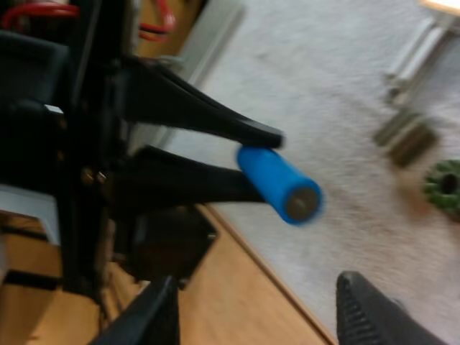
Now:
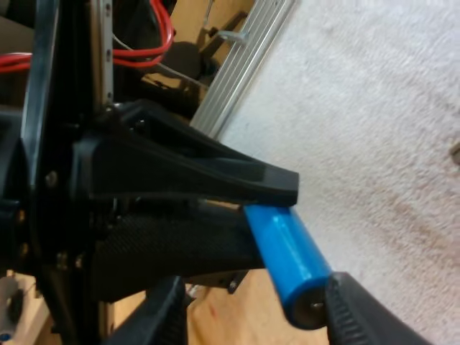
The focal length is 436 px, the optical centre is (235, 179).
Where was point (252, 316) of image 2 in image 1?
[205, 308]
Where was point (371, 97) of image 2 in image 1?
[303, 107]
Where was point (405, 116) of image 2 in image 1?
[332, 120]
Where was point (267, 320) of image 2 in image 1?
[220, 308]
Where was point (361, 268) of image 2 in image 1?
[305, 245]
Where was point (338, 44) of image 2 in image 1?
[271, 67]
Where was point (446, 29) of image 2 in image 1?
[359, 51]
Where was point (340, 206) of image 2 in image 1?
hidden
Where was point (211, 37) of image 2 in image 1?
hidden
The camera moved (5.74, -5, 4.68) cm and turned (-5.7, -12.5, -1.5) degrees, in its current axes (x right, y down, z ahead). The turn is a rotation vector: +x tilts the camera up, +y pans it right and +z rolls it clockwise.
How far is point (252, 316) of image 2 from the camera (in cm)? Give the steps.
In image 1: (205, 308)
Lens distortion: small
With the camera's turn undone = (205, 308) rotated by (5.7, 12.5, 1.5) degrees = (298, 263)
Disparity in y = 263 - 316 = -53 px
Pixels from centre = 263 - 179 = 84 px
Depth = (focal length × move down - pixels from centre × move ahead) / disparity = (436 × (-5) - 84 × 4.68) / (-53) = (-2180 - 393.12) / (-53) = -2573.12 / (-53) = 48.5 cm
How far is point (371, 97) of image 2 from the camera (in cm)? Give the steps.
In image 1: (303, 107)
Lens distortion: small
With the camera's turn undone = (303, 107) rotated by (5.7, 12.5, 1.5) degrees = (411, 59)
Disparity in x = 411 - 371 = 40 px
Pixels from centre = 411 - 235 = 176 px
Depth = (focal length × move right - pixels from centre × move ahead) / disparity = (436 × 5.74 - 176 × 4.68) / 40 = (2502.64 - 823.68) / 40 = 1678.96 / 40 = 42.0 cm
